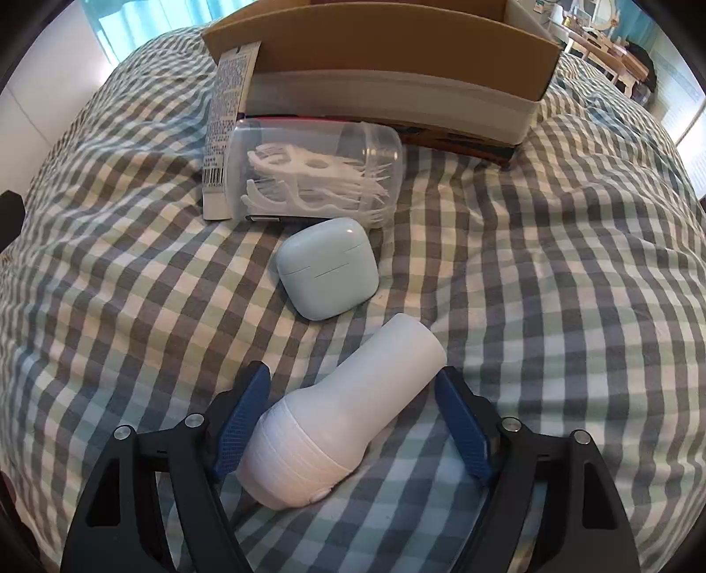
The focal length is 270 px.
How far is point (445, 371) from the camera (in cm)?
10.2
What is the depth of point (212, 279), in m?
0.12
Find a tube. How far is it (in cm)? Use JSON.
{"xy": [227, 132], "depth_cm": 12.2}
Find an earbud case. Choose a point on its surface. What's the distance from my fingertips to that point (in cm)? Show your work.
Where the fingertips would meet: at (354, 370), depth ~ 12.9 cm
Earbud case: at (329, 269), depth ~ 13.7 cm
Ahead = object depth - fingertip depth = 13.7 - 12.9 = 0.8 cm
Right of the fingertips ~ -1.3 cm
Down from the fingertips ~ -5.0 cm
Straight-line distance = sqrt(ahead**2 + right**2 + down**2) = sqrt(0.8**2 + (-1.3)**2 + (-5.0)**2) = 5.2 cm
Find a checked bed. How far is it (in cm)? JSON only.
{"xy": [552, 265], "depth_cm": 11.1}
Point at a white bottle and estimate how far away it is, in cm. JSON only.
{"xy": [349, 406], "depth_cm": 9.1}
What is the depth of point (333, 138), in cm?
13.2
